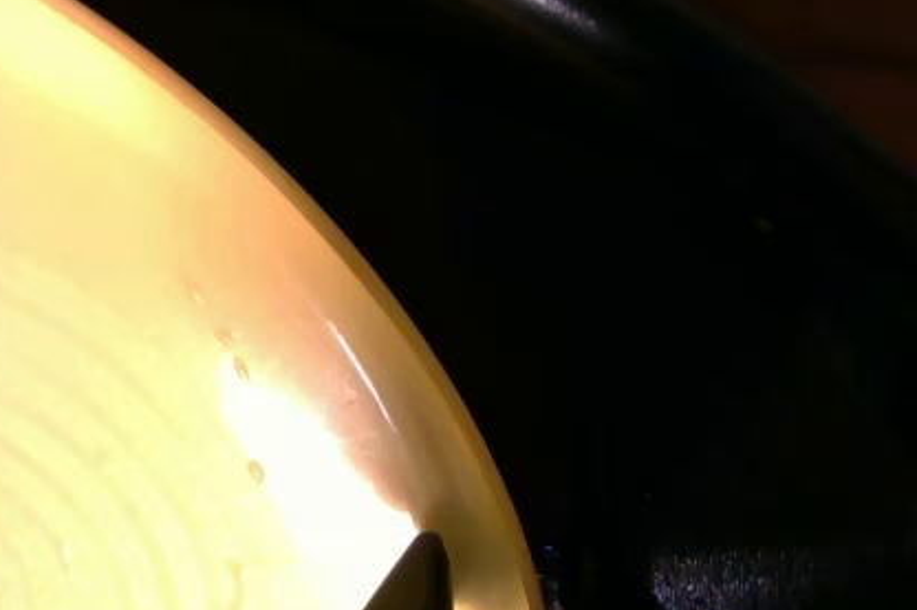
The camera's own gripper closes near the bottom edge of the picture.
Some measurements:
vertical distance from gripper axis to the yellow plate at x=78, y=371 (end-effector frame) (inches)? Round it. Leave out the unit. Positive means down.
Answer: -1
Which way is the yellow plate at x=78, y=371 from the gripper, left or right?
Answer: left
